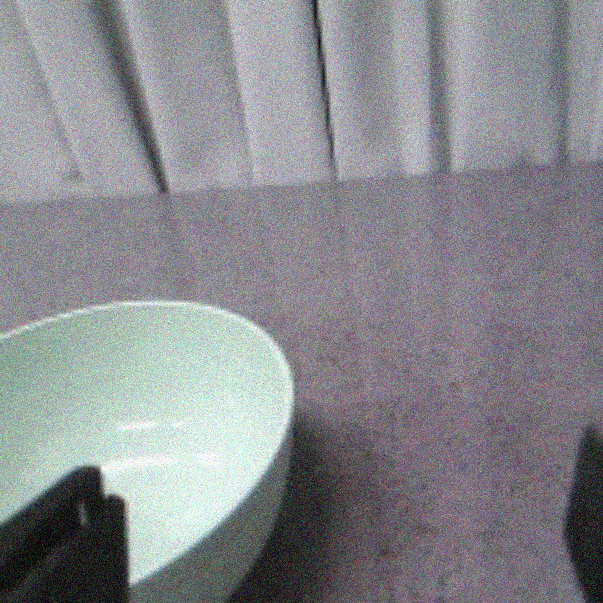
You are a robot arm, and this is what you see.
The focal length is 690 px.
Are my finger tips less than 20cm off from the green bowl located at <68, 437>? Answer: No
